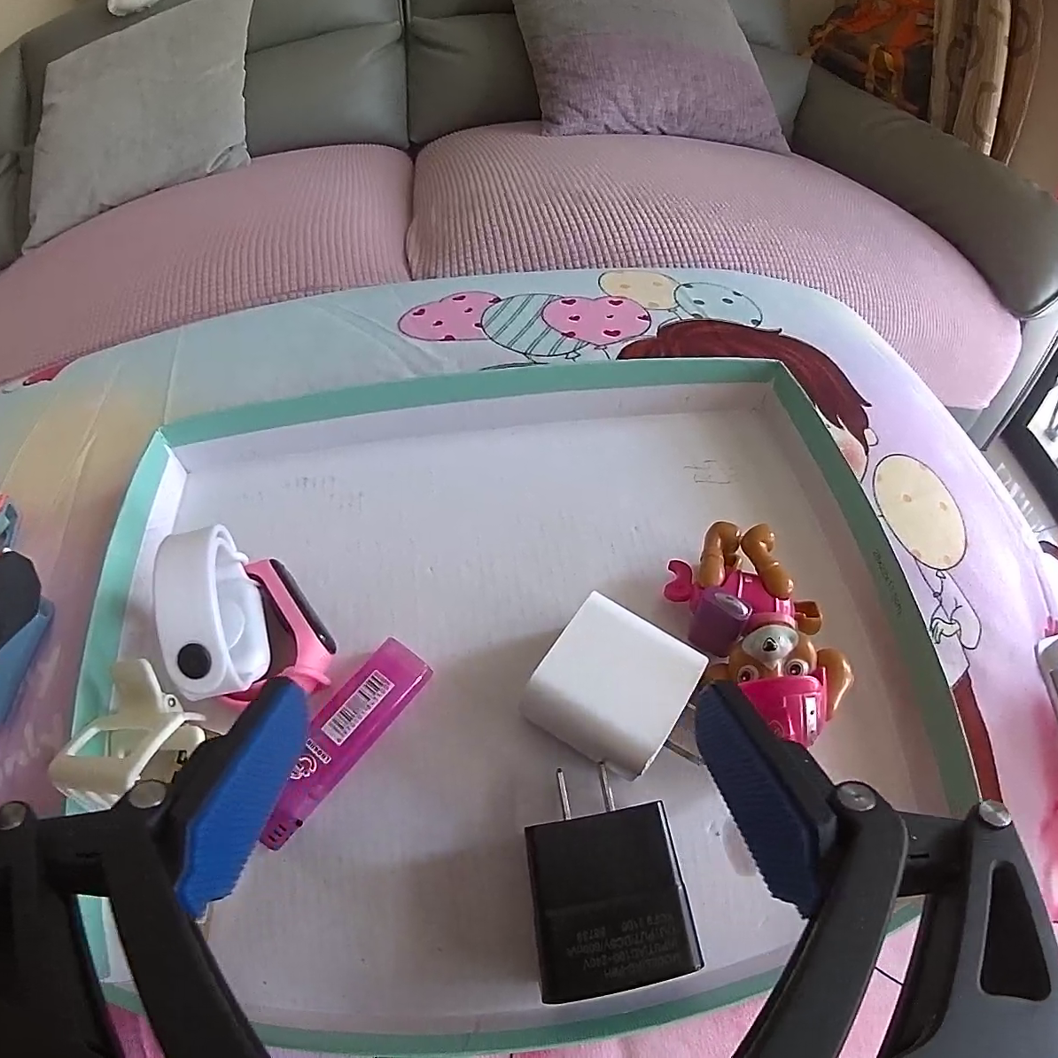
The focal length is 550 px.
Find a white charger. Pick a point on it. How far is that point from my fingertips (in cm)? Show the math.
Where the fingertips would meet: at (501, 682), depth ≈ 12.9 cm
White charger: at (611, 688), depth ≈ 14.5 cm
Forward = object depth - fingertip depth = 14.5 - 12.9 = 1.6 cm
Right of the fingertips ≈ 3.1 cm
Down from the fingertips ≈ 0.7 cm
Total distance = √(forward² + right² + down²) = √(1.6² + 3.1² + 0.7²) = 3.6 cm
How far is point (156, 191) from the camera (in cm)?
54.5
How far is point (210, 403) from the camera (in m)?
0.262
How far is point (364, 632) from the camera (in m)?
0.184
